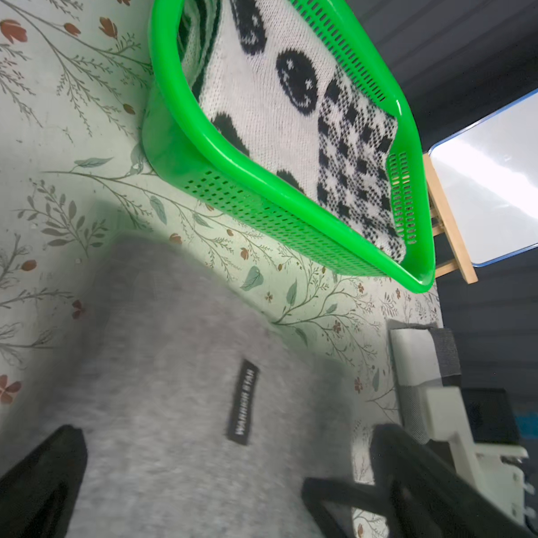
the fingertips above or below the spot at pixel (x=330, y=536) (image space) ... above
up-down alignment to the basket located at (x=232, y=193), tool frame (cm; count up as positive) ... 3.2
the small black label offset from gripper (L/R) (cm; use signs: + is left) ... -1.4
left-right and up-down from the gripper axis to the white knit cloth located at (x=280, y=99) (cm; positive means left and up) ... [-5.3, 9.2]
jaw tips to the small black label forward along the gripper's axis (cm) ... 8.4
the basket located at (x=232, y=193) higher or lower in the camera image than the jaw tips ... higher
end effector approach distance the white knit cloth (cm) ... 26.0
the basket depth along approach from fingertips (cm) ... 16.4
